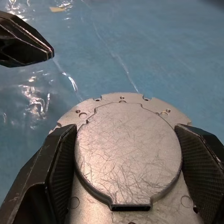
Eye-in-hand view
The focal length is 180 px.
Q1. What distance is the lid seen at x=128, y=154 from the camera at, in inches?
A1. 3.5 in.

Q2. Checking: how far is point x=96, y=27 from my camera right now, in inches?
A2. 11.5 in.

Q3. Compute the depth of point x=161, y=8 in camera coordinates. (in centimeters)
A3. 34.2 cm.

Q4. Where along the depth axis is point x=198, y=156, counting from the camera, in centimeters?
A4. 7.8 cm.

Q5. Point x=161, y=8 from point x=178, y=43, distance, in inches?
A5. 5.0 in.

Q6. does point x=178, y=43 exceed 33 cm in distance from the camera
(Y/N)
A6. N.

